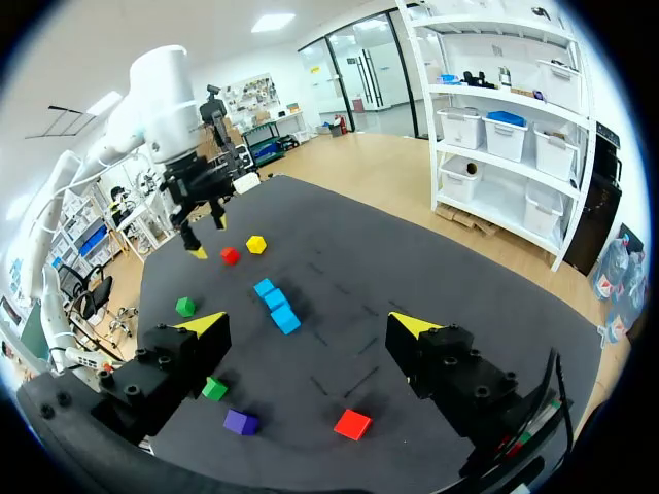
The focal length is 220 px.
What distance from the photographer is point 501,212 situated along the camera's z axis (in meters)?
1.076

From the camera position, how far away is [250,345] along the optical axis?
1.028 feet

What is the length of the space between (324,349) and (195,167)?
1.141 feet

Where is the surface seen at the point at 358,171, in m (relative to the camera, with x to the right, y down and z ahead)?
(0.532, -0.833, 2.535)

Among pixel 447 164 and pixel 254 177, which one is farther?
pixel 254 177

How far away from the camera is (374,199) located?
197.3 centimetres

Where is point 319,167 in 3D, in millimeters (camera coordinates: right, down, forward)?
(64, -1028, 2981)

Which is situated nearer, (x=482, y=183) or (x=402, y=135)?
(x=482, y=183)

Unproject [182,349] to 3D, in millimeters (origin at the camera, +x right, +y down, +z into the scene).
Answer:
(-47, 39, 59)

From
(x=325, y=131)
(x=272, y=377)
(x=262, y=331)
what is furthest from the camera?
(x=325, y=131)

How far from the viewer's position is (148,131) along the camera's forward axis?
8.74 inches

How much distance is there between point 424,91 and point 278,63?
3.814 metres

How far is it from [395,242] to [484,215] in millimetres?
1249

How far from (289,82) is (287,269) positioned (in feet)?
15.335

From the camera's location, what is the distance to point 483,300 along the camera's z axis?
0.253 m

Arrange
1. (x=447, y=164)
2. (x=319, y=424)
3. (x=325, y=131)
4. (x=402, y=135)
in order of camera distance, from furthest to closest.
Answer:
1. (x=325, y=131)
2. (x=402, y=135)
3. (x=447, y=164)
4. (x=319, y=424)

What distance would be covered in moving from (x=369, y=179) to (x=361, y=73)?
254.2cm

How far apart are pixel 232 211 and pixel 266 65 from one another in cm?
426.3

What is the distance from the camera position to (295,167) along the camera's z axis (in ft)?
10.698

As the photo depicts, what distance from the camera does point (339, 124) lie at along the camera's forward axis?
399.5 cm

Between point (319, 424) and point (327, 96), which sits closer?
point (319, 424)

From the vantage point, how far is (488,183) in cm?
132.7

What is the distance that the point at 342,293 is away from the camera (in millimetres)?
352
